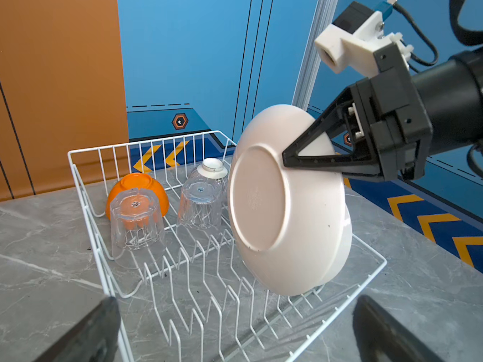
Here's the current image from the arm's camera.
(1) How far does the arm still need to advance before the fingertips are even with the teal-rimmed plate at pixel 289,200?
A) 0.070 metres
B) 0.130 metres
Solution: B
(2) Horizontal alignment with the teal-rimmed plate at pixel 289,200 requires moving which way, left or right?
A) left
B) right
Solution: B
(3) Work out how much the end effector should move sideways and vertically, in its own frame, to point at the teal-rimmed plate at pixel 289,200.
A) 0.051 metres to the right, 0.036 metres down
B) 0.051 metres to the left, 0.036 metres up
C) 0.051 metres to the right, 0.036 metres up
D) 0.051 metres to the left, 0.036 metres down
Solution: A
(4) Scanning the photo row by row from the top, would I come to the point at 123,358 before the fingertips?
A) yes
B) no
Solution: B
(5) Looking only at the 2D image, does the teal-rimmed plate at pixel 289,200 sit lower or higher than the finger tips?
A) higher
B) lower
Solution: A
